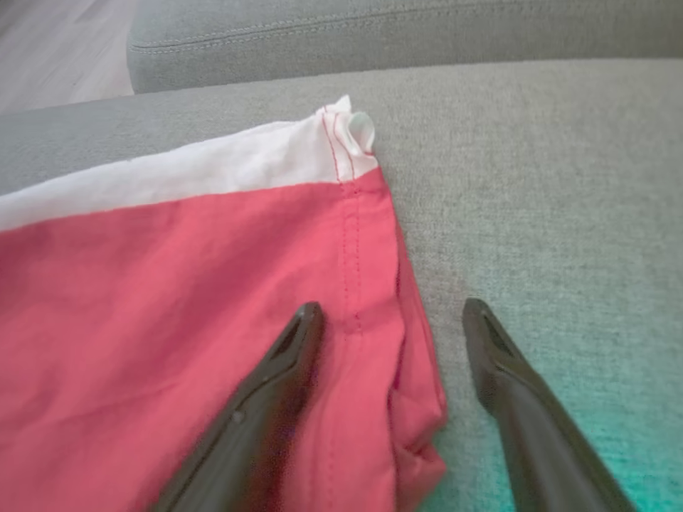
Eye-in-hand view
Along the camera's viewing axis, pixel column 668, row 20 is 237 millimetres out.
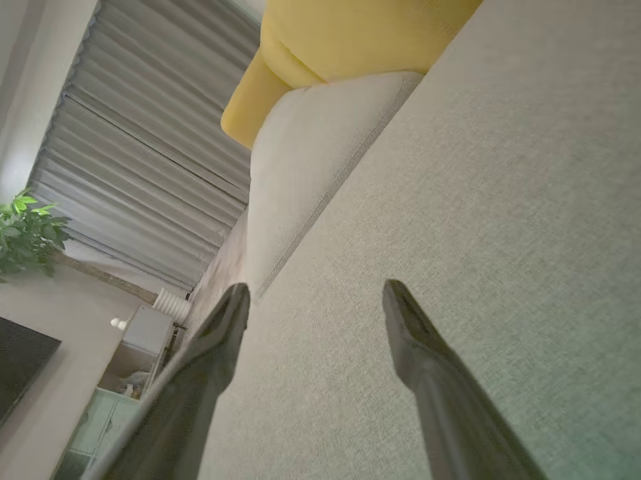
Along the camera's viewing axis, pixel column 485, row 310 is 166 millimetres out.
